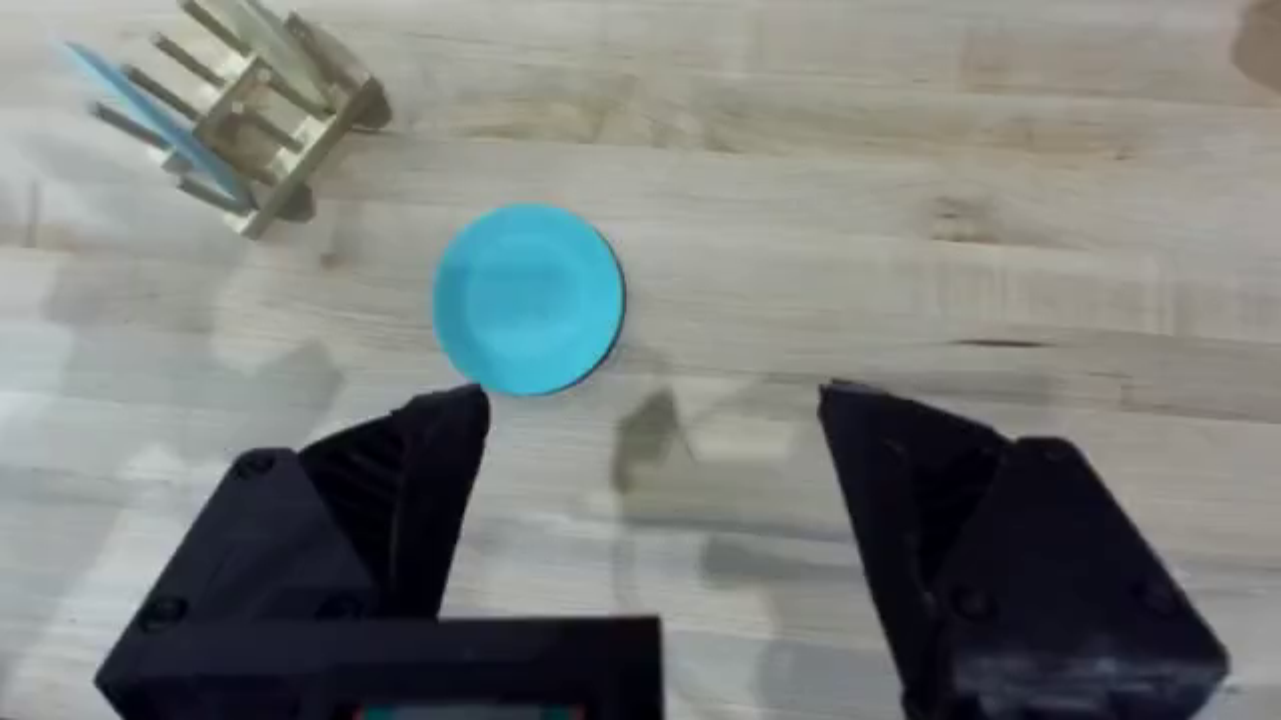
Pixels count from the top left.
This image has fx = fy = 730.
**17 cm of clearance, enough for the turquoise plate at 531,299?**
yes

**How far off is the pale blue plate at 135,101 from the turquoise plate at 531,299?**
~0.213 m

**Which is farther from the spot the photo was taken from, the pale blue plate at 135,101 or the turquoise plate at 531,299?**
the turquoise plate

